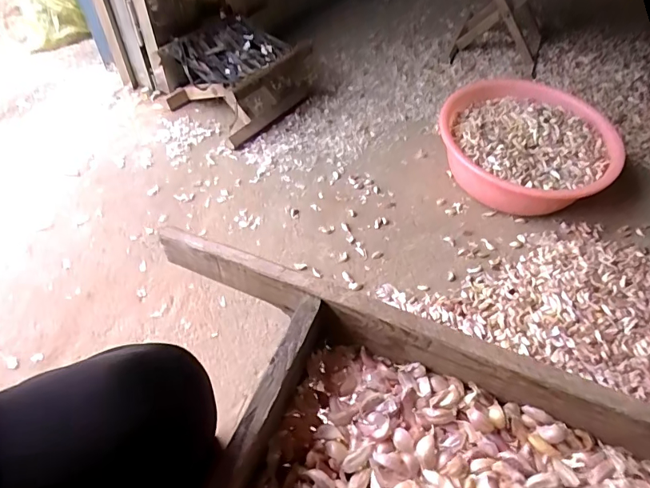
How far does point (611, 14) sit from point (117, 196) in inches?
62.38

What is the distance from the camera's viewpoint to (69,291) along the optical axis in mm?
839

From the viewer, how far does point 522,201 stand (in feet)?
2.973

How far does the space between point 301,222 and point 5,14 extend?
1412 millimetres

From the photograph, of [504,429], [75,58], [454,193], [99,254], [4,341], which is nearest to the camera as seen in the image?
[504,429]

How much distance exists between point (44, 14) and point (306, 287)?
1.500 metres

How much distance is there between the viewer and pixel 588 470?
0.360m

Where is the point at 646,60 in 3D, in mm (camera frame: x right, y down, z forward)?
(988, -564, 1407)

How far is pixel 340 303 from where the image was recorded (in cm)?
38.5

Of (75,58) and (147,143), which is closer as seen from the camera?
(147,143)

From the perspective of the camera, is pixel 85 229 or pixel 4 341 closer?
pixel 4 341

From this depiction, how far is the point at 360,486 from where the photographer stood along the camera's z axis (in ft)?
1.141

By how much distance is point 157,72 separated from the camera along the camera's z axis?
111.1 centimetres

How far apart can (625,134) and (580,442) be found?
3.481 ft

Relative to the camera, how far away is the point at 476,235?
0.933m

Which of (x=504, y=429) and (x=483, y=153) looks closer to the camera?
(x=504, y=429)

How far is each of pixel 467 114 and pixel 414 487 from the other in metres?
0.839

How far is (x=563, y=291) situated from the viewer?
83.1cm

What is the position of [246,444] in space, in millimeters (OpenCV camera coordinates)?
(-54, 138, 314)

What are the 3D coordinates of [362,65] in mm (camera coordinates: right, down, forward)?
(108, -516, 1321)

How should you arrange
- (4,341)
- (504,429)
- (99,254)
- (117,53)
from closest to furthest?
1. (504,429)
2. (4,341)
3. (99,254)
4. (117,53)

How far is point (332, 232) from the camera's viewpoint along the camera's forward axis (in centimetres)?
91.3

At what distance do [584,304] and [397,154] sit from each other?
0.485 meters
